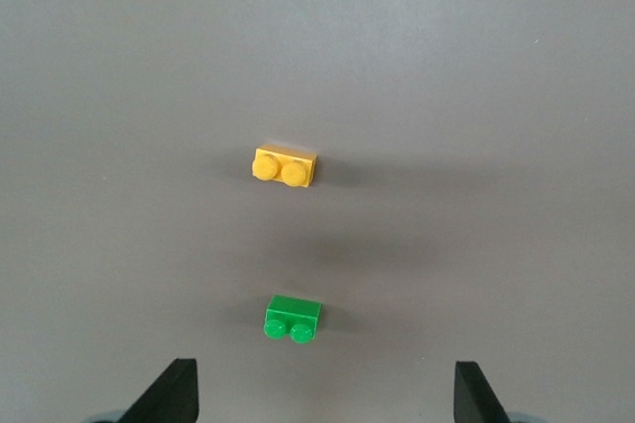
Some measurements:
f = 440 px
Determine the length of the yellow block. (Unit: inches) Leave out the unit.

2.6

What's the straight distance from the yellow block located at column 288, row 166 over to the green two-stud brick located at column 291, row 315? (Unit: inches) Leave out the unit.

7.3

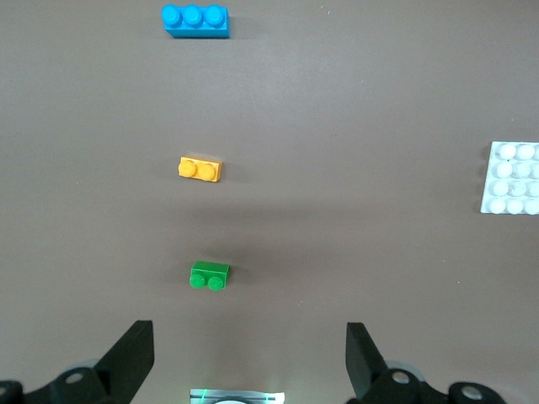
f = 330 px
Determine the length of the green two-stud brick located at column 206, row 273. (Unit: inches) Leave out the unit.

2.5

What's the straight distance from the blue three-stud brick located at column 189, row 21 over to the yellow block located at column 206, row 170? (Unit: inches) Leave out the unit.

8.7

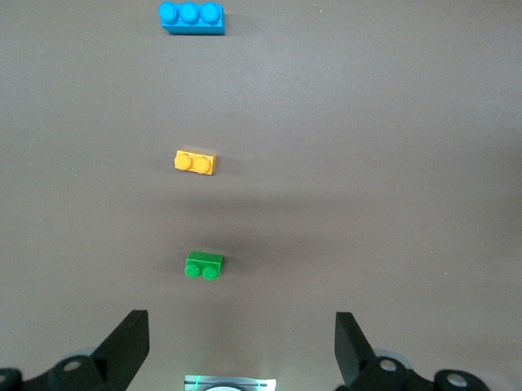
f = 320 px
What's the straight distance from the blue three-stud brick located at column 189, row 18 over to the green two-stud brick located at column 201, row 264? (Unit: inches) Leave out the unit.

15.9

